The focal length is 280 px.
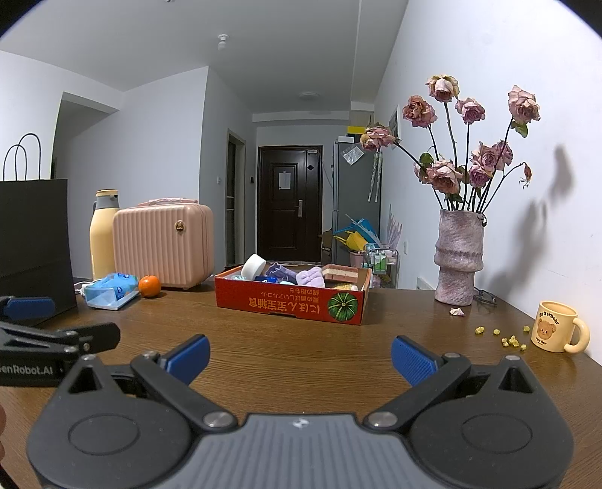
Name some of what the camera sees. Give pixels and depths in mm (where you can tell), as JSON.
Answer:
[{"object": "white sponge", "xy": [253, 266], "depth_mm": 616}, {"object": "bear mug", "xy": [557, 326]}, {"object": "shallow red cardboard box", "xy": [290, 302], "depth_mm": 559}, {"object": "pink layered sponge", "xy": [340, 273], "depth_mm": 596}]

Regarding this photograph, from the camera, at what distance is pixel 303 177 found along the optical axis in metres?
4.78

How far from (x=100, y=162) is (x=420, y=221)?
3784mm

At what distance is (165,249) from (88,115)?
400.4 cm

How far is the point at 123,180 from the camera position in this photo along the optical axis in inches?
110.93

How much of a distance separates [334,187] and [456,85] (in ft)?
8.89

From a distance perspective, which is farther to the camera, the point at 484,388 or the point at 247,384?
the point at 247,384

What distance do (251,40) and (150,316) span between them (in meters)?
2.80

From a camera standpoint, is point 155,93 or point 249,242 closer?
point 155,93

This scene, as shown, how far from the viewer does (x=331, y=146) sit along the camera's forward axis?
4.59 m

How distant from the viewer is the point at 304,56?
2410 millimetres

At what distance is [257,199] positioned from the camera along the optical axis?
16.176 ft

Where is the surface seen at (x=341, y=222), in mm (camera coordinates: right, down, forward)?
(454, -567, 3167)

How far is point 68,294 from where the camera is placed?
1.691ft

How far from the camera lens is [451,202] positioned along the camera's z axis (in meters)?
0.59

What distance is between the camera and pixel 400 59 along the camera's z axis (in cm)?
167.9

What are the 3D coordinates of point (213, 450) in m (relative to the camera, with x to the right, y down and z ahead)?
(-0.017, 0.035, 0.045)

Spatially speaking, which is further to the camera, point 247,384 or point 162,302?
point 162,302
